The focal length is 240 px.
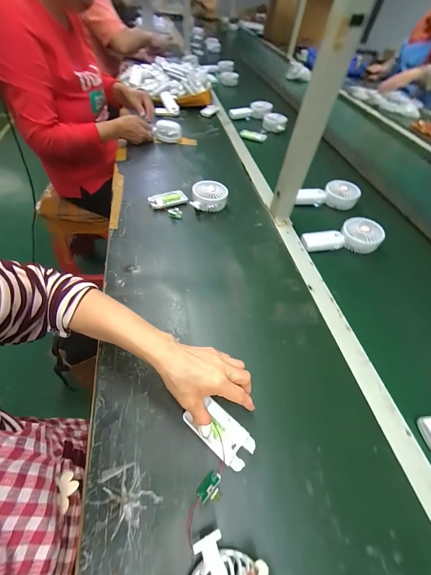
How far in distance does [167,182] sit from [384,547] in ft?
2.629

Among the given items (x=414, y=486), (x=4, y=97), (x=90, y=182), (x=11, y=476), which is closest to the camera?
(x=11, y=476)

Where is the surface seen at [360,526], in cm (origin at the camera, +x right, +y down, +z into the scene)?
(17.0, 28.1, 27.0)

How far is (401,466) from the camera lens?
30.9 centimetres

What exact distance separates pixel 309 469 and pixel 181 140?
91.6 cm

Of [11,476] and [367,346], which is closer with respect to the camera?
[11,476]

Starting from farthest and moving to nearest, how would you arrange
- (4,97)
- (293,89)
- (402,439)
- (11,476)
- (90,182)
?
(293,89)
(90,182)
(4,97)
(402,439)
(11,476)

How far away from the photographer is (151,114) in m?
0.806

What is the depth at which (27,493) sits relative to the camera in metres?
0.185

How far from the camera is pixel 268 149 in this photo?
97.1cm

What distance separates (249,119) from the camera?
3.523 feet

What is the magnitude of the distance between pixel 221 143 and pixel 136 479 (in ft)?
3.122

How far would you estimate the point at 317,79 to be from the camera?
461 millimetres

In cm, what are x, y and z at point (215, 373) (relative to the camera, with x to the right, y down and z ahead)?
(0.0, 10.6, 28.8)

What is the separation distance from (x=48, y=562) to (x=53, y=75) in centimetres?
86.8

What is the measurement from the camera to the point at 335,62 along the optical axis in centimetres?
42.9

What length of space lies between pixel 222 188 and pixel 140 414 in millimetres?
543

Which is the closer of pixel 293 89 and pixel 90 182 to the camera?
pixel 90 182

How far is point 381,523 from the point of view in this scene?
0.273 meters

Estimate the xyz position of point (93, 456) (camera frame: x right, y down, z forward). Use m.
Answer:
(-0.154, 0.214, 0.287)

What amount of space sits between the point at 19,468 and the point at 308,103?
66.7 cm

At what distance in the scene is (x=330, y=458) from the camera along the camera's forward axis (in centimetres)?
31.5

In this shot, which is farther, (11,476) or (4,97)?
(4,97)
